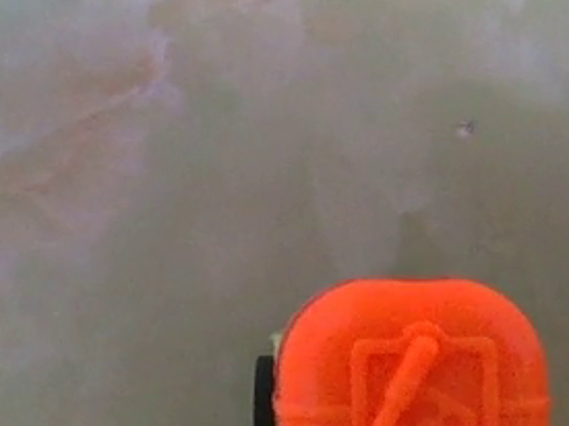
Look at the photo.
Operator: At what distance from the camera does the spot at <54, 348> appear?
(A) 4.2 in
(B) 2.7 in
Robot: A
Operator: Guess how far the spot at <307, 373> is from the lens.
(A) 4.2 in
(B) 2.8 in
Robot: B
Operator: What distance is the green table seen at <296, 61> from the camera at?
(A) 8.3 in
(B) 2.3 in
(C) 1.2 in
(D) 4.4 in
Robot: D
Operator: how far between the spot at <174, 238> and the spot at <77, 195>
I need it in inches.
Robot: 0.6 in
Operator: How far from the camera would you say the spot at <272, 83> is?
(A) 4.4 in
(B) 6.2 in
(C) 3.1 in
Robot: A
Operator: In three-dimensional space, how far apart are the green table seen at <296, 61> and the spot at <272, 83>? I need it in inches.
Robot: 0.2 in
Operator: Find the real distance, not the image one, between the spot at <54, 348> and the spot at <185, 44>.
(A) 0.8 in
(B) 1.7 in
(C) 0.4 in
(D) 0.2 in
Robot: B
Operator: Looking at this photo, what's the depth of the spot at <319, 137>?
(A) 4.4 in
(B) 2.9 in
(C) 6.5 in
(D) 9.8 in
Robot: A
